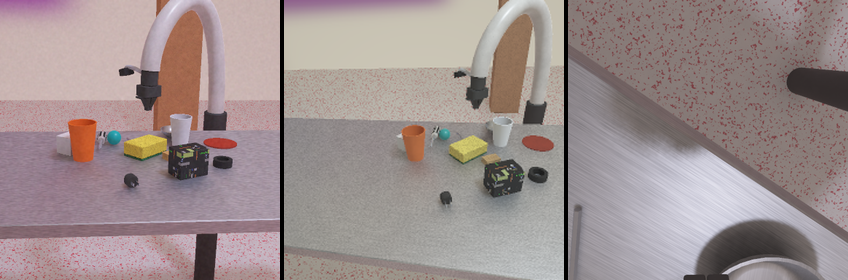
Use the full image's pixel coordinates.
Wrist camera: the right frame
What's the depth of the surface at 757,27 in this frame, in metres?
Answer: 0.889 metres
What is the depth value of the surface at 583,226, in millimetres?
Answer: 205 millimetres
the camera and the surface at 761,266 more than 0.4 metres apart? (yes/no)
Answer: no
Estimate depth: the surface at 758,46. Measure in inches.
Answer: 35.7 inches
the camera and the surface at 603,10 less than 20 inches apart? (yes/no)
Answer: no
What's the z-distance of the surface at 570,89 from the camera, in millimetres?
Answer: 174 millimetres
